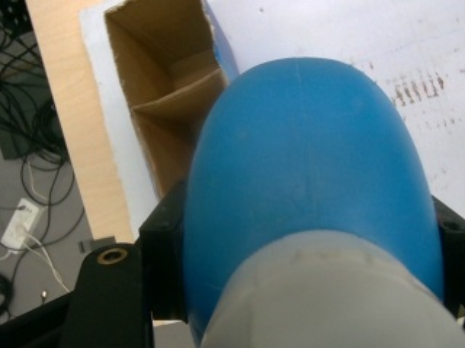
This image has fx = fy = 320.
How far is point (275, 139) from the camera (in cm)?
7.5
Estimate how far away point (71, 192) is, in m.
1.22
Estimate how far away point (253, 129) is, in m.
0.08
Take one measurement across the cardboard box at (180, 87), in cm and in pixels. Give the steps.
Actual span ~ 9.8 cm
Edges: (129, 102), (222, 76)
Span in the image = sqrt((222 - 129)**2 + (102 - 76)**2) = 97 px
